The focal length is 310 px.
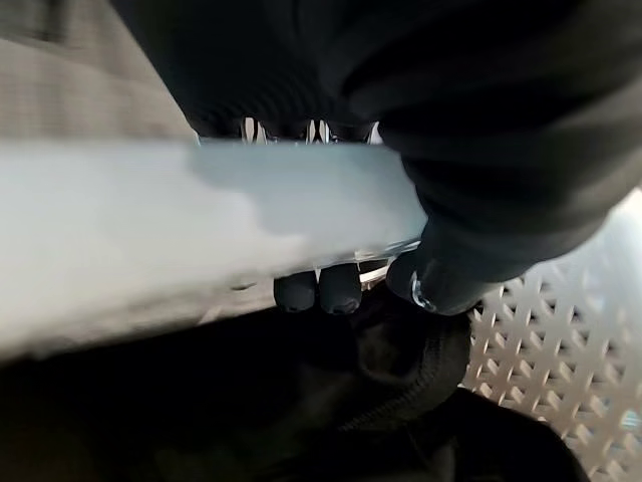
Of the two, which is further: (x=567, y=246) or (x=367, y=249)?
(x=367, y=249)

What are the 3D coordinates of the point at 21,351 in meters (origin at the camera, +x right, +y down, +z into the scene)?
(-0.061, 0.018, 0.063)

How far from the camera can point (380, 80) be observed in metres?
0.054

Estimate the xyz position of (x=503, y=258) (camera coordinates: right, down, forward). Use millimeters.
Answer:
(39, 0, 70)

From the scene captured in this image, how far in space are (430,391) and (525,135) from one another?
0.133m

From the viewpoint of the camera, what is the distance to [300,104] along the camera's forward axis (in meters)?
0.075

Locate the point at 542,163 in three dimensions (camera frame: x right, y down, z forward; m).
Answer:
(0.034, -0.015, 0.050)

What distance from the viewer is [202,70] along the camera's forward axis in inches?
2.53

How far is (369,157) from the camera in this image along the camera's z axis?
86mm

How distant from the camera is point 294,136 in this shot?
93mm

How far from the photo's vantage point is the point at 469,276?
8.2 centimetres

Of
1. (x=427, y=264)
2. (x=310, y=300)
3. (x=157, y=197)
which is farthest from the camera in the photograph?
(x=310, y=300)

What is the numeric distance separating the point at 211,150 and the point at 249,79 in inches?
0.67

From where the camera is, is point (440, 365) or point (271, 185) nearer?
point (271, 185)

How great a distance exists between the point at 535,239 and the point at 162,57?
82mm

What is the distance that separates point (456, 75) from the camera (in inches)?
1.87

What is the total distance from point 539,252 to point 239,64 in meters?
0.072

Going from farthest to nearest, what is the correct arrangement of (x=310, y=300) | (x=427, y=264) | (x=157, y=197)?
1. (x=310, y=300)
2. (x=427, y=264)
3. (x=157, y=197)

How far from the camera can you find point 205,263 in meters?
0.071

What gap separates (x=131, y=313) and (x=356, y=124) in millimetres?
72

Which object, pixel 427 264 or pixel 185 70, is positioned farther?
pixel 427 264

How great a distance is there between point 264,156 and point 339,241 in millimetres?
29

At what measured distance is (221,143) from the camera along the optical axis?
0.075 m
